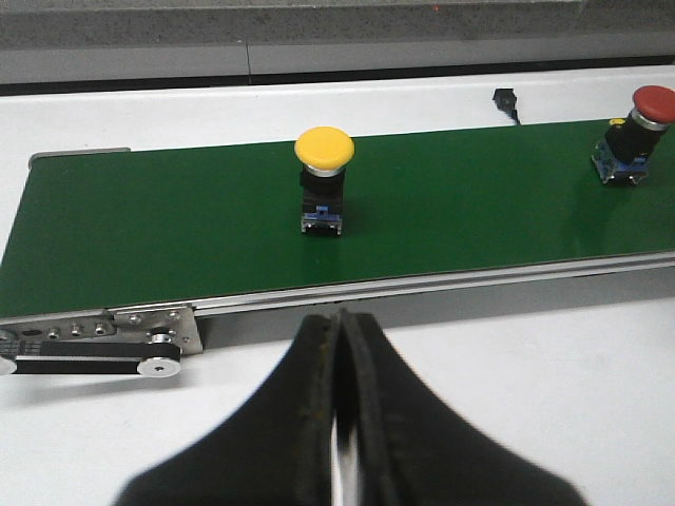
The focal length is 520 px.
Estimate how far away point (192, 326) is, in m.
0.36
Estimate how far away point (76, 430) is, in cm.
35.1
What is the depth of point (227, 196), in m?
0.40
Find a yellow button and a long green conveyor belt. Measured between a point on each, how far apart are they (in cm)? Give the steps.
Yellow button: at (324, 148), depth ≈ 32.1 cm
Long green conveyor belt: at (118, 229), depth ≈ 37.4 cm
Difference across the image ≈ 15.8 cm
Depth difference = 37.4 - 32.1 = 5.3 cm
Distance = √(difference across the image² + depth difference²) = √(15.8² + 5.3²) = 16.7 cm
